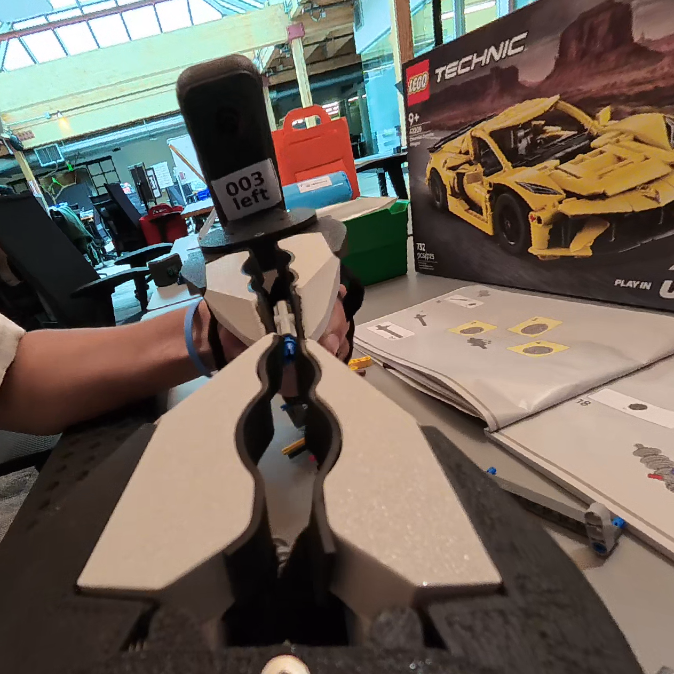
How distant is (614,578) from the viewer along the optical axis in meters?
0.192

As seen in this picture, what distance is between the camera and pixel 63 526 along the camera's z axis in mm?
65

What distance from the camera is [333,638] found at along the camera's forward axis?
0.582ft

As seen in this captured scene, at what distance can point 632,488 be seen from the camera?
0.232 m

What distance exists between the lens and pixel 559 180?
0.462 m

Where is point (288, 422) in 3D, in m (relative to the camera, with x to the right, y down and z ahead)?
(-0.044, 0.076, 0.359)

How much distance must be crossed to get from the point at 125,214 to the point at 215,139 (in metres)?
3.400

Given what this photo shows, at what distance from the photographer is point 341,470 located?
0.081m

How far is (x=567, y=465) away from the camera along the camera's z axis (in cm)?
25.5

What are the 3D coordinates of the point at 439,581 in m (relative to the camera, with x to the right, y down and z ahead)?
(0.015, 0.037, 0.062)

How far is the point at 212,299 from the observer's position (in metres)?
0.192

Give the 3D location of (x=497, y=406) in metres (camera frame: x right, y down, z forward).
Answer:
(0.107, 0.051, 0.303)

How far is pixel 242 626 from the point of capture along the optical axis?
0.612ft
